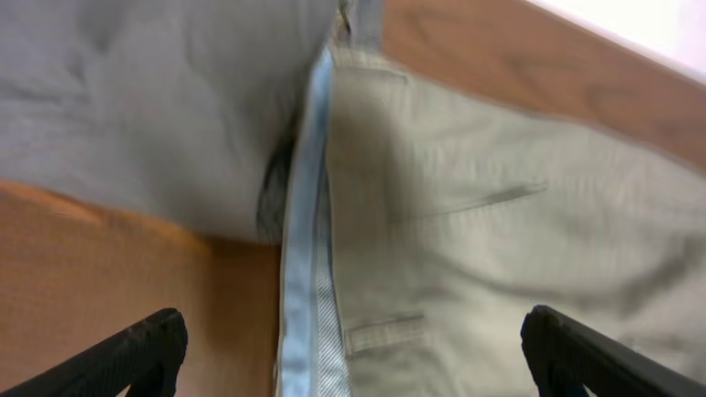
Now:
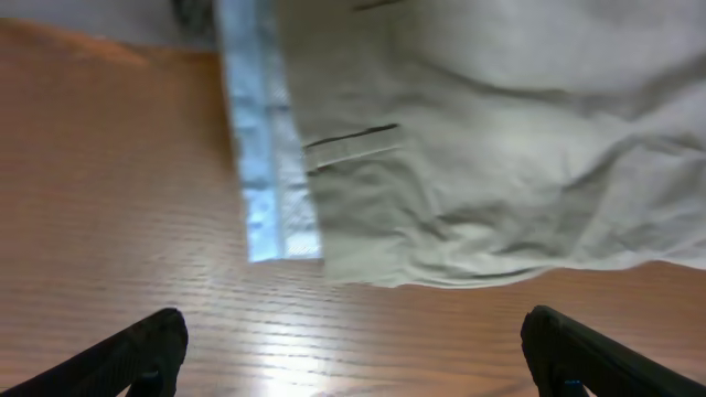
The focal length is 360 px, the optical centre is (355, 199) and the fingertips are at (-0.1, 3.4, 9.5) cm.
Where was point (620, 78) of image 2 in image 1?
[600, 283]
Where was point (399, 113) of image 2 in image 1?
[424, 304]
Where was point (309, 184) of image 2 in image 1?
[347, 368]
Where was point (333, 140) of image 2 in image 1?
[372, 326]
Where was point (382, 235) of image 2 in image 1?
out of view
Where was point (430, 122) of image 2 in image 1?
[451, 314]
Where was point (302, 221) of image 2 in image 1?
out of view
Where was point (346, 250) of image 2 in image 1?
out of view
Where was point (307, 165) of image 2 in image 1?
[349, 349]
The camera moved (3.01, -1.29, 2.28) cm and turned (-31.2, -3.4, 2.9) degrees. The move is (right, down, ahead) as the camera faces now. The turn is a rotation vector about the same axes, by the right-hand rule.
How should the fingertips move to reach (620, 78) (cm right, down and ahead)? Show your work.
Same point in image 1: (600, 283)
Lens distortion: small
Corrected for the turn = (600, 283) rotated by (31.2, 3.4, -2.9) degrees = (641, 66)
Parallax in x = 641 − 620 = 21 px
Pixels from centre = 641 − 355 = 286 px
Depth = (focal length × move right − pixels from centre × move ahead) / parallax = (360 × 3.01 − 286 × 2.28) / 21 = (1083.6 − 652.08) / 21 = 431.52 / 21 = 20.5 cm
Right of the camera ≈ 15.3 cm
Down from the camera ≈ -6.9 cm
From the fingertips = (right, down, depth) − fingertips = (15.3, -6.9, 20.5) − (-0.1, 3.4, 9.5) = (15.4, -10.3, 11.0) cm
Would the fingertips close on that exact spot? no
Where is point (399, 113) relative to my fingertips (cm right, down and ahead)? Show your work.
Same point in image 1: (424, 304)
Lens distortion: small
Corrected for the turn = (424, 304) rotated by (31.2, 3.4, -2.9) degrees = (447, 99)
Parallax in x = 447 − 399 = 48 px
Pixels from centre = 447 − 355 = 92 px
Depth = (focal length × move right − pixels from centre × move ahead) / parallax = (360 × 3.01 − 92 × 2.28) / 48 = (1083.6 − 209.76) / 48 = 873.84 / 48 = 18.2 cm
Right of the camera = (x − centre x) × depth / focal length = (399 − 355) × 18.2 / 360 = 2.2 cm
Down from the camera = (y − centre y) × depth / focal length = (113 − 199) × 18.2 / 360 = -4.3 cm
From the fingertips = (right, down, depth) − fingertips = (2.2, -4.3, 18.2) − (-0.1, 3.4, 9.5) = (2.3, -7.7, 8.7) cm
Would the fingertips close on that exact spot? no
